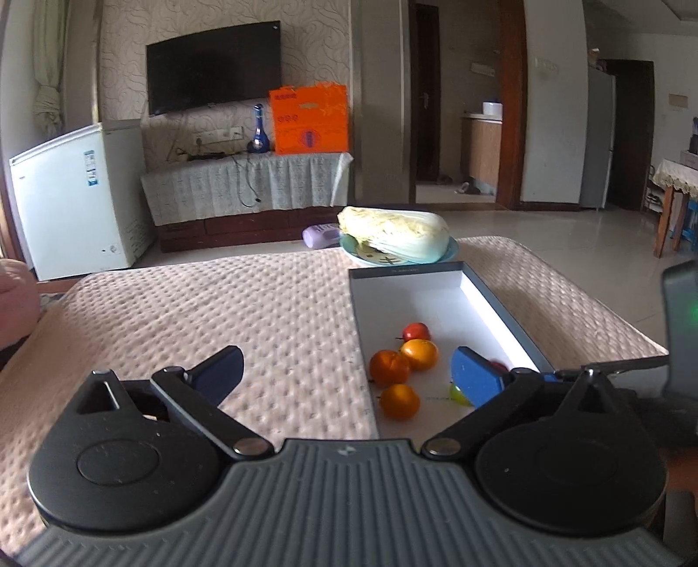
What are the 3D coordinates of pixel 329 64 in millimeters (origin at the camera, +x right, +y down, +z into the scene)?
(-124, -1383, 1841)

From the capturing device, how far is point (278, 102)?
153.1cm

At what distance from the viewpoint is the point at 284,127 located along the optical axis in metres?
1.62

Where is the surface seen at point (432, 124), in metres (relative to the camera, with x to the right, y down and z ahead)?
(0.927, -1.633, 3.252)

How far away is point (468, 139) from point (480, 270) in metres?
3.26

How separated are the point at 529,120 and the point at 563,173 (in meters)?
0.66

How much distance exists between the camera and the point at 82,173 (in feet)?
4.17

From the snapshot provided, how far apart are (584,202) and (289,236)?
2.91 metres

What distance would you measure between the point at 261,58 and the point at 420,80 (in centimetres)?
203.4

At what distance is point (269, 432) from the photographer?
26.0 cm

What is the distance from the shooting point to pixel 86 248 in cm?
146.1

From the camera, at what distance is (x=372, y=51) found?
1.81 metres

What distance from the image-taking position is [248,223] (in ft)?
5.92

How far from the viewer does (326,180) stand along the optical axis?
1764mm

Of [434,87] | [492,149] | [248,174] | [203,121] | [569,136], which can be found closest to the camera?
[248,174]

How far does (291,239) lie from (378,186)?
0.77m

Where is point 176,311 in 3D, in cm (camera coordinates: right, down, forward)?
(-25.4, 5.6, 43.4)

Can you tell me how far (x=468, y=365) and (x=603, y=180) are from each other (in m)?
3.73

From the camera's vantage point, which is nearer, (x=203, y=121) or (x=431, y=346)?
(x=431, y=346)

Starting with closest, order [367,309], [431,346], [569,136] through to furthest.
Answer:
[431,346] → [367,309] → [569,136]

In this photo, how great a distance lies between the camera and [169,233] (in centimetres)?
177.3

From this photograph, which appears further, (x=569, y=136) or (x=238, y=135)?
(x=569, y=136)

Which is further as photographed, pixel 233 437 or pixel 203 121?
pixel 203 121
